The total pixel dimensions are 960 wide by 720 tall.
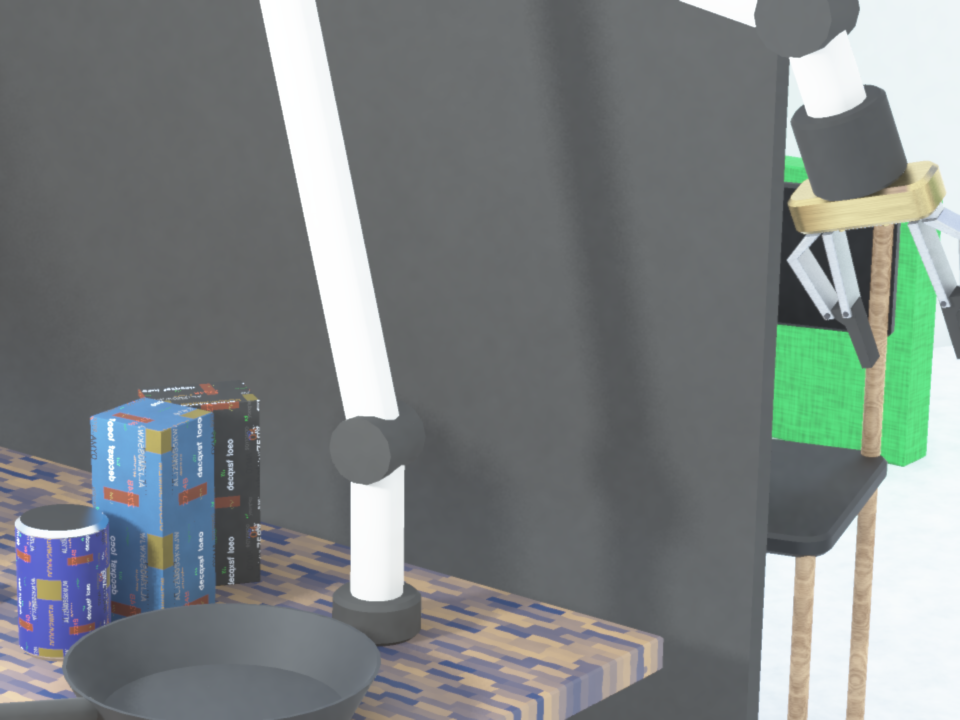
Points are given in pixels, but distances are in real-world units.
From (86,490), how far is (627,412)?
1.802 ft

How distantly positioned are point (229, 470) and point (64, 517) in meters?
0.187

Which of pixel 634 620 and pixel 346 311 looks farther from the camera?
pixel 634 620

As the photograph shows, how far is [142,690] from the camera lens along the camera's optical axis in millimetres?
2066

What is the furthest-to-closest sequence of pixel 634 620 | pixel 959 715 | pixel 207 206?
pixel 959 715, pixel 207 206, pixel 634 620

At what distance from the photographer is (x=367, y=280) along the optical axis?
2.125 meters

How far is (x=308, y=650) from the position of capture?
2.106m

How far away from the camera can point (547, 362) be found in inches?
93.46

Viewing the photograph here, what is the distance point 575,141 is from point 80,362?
2.269 ft

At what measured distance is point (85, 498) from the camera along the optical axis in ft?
8.255

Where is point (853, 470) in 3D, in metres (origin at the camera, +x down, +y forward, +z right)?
(0.159, 3.837, 0.536)

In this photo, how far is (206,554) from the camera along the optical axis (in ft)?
7.239

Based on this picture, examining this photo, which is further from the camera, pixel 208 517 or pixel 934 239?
pixel 208 517

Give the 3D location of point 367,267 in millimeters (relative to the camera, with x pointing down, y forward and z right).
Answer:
(-74, 2127, -90)

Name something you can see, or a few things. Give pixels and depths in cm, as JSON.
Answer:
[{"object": "can", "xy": [61, 577], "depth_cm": 210.6}]

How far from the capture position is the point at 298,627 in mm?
2117

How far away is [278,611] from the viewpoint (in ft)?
6.975

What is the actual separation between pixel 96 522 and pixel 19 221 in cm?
71.8
